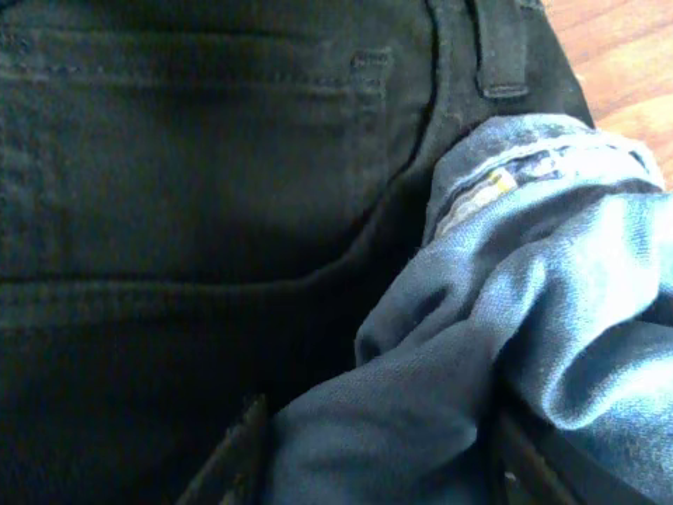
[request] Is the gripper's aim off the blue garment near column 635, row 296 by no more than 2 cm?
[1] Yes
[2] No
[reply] [2] No
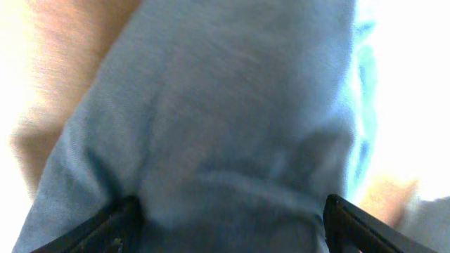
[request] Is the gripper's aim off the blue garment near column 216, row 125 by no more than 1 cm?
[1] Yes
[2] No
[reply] [2] No
